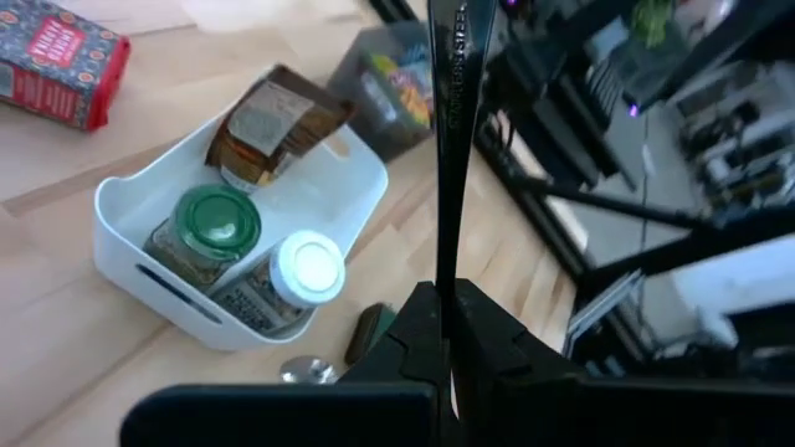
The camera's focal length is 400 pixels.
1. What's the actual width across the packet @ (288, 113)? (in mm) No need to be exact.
about 64 millimeters
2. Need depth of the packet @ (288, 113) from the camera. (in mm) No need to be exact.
about 302 millimeters
